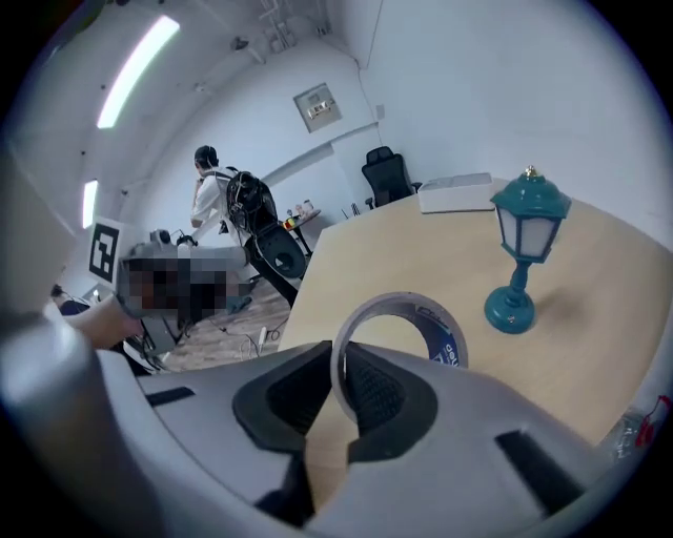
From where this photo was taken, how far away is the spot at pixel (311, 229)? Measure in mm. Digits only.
2494

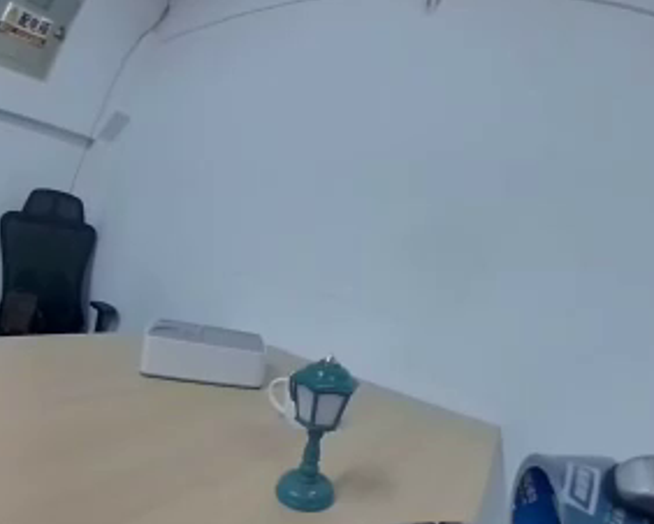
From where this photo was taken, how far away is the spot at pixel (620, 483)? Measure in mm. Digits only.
99

